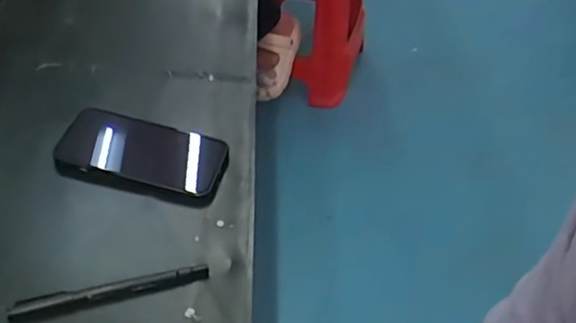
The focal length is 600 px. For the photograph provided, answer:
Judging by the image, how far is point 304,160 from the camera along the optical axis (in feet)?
6.223

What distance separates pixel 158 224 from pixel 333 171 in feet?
4.890

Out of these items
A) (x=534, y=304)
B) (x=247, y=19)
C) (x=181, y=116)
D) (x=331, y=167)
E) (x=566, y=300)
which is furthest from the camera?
(x=331, y=167)

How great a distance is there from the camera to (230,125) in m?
0.599

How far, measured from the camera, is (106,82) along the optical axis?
61.3cm

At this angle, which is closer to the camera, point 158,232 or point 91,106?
point 158,232

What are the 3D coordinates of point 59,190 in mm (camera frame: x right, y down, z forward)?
(-217, 27, 569)

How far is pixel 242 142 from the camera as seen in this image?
1.934 ft

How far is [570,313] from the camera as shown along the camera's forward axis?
0.990 ft

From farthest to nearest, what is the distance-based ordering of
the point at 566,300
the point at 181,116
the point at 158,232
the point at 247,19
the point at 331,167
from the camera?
the point at 331,167
the point at 247,19
the point at 181,116
the point at 158,232
the point at 566,300

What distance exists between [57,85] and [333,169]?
4.730ft

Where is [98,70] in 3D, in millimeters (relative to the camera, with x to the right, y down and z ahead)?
(-201, -96, 637)

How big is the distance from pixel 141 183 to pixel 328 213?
1.578 m

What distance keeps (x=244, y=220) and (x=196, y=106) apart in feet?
0.480

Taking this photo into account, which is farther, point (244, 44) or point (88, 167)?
point (244, 44)

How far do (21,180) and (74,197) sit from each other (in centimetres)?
6.6

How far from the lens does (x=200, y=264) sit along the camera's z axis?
0.488 meters

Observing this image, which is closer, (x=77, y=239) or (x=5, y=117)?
(x=77, y=239)

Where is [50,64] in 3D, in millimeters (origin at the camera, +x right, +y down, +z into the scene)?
(-252, -102, 640)

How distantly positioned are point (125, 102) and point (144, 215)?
4.97 inches

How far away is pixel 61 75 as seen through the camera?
24.39 inches

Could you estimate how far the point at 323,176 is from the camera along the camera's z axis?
1.988 meters

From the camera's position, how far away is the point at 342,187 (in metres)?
2.058
